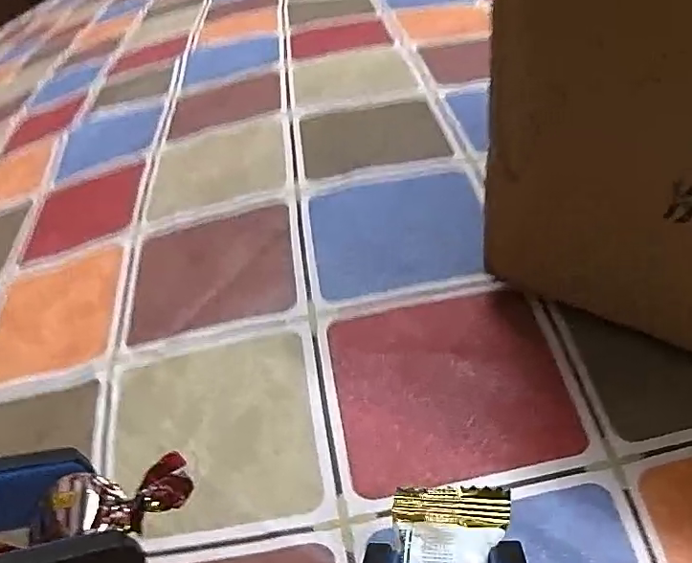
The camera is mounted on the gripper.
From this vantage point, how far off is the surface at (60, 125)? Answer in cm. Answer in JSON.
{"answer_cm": 38.6}
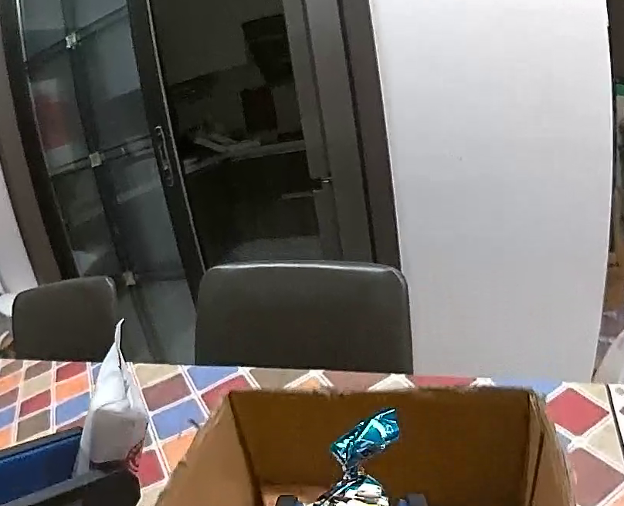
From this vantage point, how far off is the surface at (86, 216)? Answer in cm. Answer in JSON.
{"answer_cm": 182.7}
